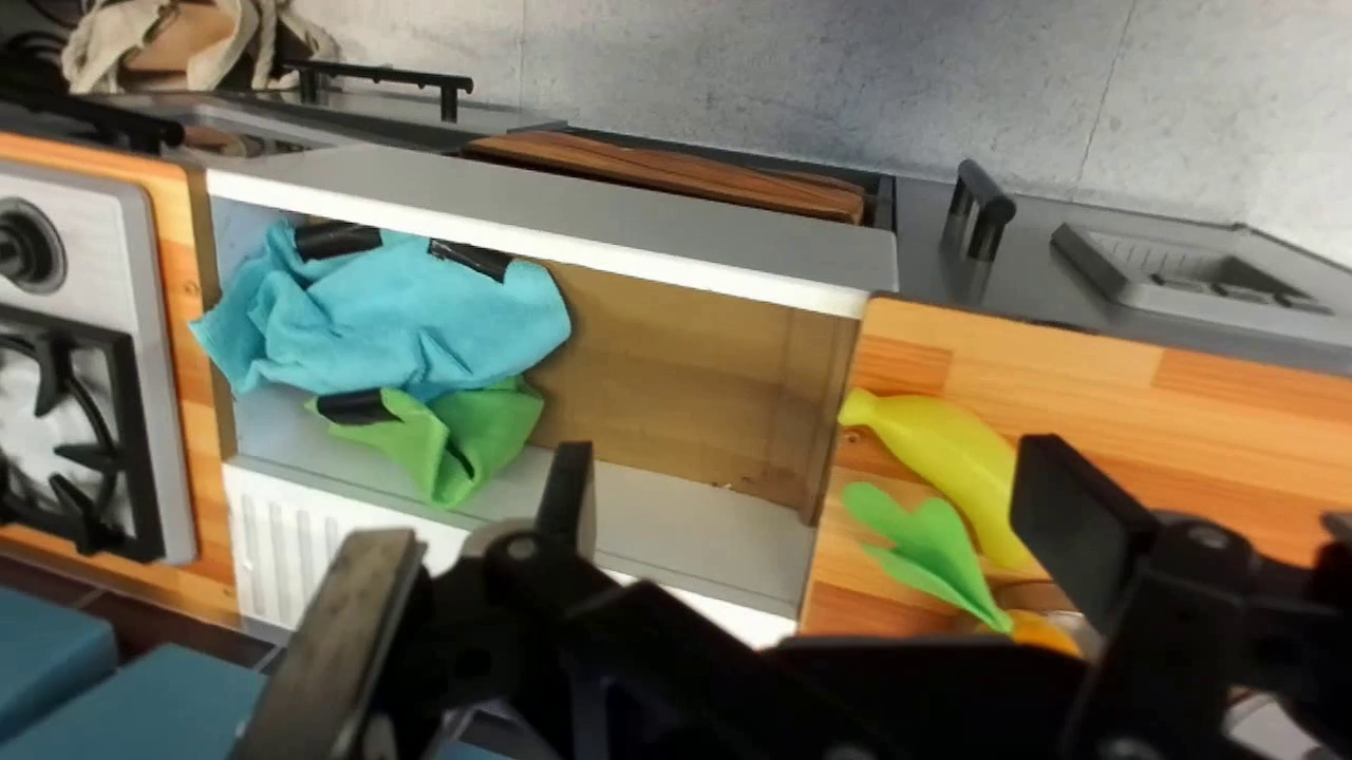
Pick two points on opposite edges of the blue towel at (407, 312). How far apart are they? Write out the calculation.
Physical span ≈ 18.4 cm
Edge pixels: (216, 305), (569, 319)
Span in the image = sqrt((569 - 216)^2 + (319 - 305)^2) = 353 px
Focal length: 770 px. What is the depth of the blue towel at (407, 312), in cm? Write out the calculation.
Depth = focal length * physical span / span in the image = 770 * 18.4 / 353 = 40.1 cm
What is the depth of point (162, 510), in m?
0.440
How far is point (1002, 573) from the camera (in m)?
0.323
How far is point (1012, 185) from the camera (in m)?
0.811
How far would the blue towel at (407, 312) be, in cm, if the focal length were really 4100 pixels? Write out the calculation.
Depth = focal length * physical span / span in the image = 4100 * 18.4 / 353 = 213.7 cm
